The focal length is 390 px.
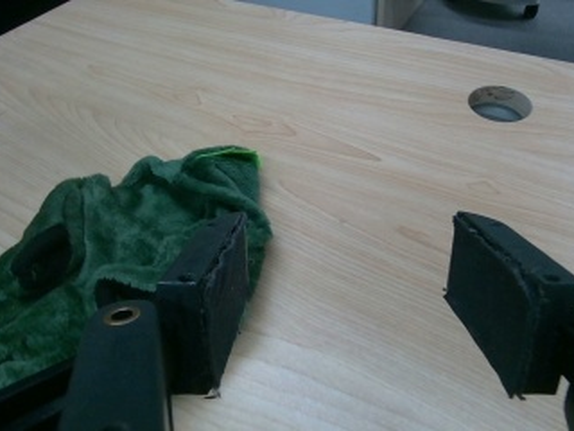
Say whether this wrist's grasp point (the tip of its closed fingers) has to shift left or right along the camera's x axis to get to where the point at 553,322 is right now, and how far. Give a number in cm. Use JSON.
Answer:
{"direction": "right", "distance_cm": 2.9}

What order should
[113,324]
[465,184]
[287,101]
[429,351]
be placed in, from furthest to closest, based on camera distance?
[287,101], [465,184], [429,351], [113,324]

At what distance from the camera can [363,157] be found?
28.5 cm

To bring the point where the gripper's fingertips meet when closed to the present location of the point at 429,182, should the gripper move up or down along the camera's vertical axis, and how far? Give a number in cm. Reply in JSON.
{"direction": "up", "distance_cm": 2.9}

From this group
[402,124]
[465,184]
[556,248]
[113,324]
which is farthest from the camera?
[402,124]

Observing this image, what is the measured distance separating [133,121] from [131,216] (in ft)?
0.419

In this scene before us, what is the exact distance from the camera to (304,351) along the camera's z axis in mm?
202

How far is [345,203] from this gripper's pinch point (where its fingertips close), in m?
0.151

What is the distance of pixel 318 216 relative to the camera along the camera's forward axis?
0.838ft

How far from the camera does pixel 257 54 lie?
396 mm

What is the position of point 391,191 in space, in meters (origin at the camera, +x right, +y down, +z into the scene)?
(0.072, -0.017, 0.261)

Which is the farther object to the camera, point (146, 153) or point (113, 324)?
point (146, 153)

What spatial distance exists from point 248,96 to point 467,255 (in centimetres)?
30.0

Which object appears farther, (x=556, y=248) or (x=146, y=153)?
(x=146, y=153)

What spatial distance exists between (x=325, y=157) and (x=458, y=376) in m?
0.171

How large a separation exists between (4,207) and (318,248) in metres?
0.234

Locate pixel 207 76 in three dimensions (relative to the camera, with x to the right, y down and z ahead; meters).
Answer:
(-0.076, -0.134, 0.380)

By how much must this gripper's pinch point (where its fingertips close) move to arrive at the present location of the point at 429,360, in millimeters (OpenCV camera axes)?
(54, 66, 78)

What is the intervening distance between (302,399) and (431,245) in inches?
4.53

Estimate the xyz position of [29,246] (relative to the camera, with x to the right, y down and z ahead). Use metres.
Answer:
(-0.137, 0.017, 0.219)

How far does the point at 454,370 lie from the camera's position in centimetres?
18.4

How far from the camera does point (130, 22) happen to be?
478mm

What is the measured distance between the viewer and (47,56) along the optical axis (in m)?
0.445

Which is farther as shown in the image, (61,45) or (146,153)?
(61,45)

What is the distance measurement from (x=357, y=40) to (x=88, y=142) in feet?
0.887

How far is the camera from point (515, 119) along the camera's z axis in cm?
29.1

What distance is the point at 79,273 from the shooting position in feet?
0.775
